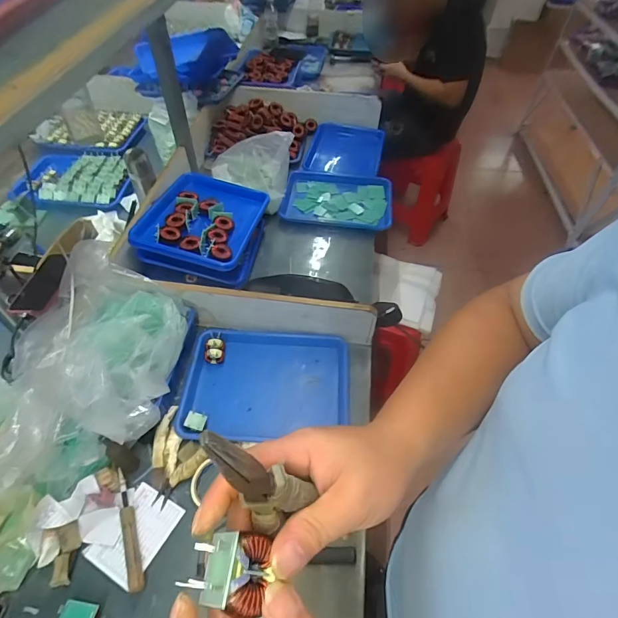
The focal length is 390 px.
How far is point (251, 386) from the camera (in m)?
0.795
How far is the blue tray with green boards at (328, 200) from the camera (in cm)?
121.2
